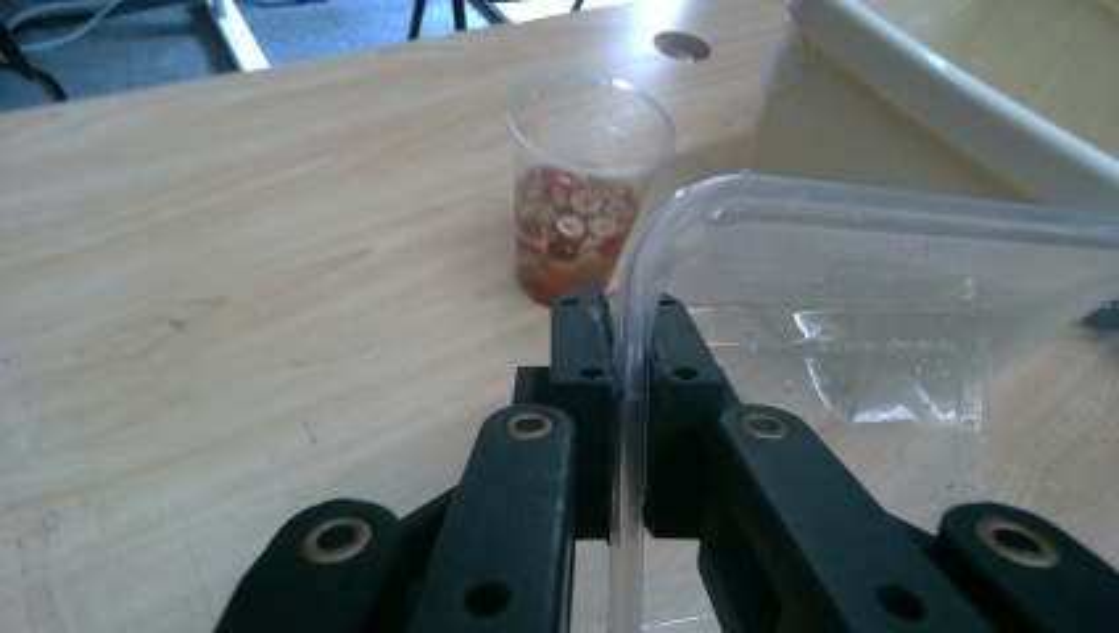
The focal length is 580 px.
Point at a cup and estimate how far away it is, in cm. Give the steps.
Position in the image: (592, 130)
Edges: (515, 192), (646, 183)
Apparent size = √((646 − 515)² + (192 − 183)²) = 131 px
Physical size ≈ 5.6 cm
Depth = focal length × physical size / apparent size = 580 × 5.6 / 131 = 24.8 cm
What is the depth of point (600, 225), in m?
0.245
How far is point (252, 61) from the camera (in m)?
1.382
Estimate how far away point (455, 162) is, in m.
0.352
